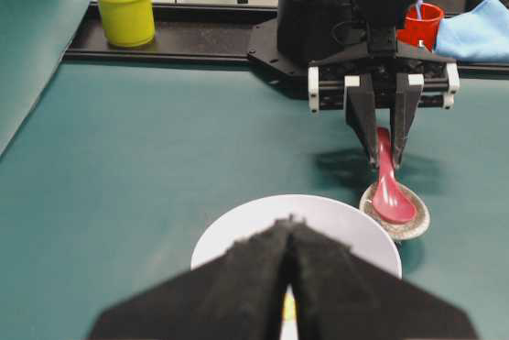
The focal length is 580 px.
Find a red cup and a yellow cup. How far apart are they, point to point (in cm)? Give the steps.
Red cup: at (425, 23), depth ≈ 76.9 cm
Yellow cup: at (126, 19), depth ≈ 78.2 cm
Difference in the image plane ≈ 39.9 cm
Depth difference = 78.2 - 76.9 = 1.3 cm
Distance = √(difference in the image plane² + depth difference²) = √(39.9² + 1.3²) = 39.9 cm
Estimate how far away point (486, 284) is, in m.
0.49
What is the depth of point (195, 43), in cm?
82.6
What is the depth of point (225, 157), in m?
0.62
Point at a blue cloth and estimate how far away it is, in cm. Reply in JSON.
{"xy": [485, 32], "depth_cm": 82.1}
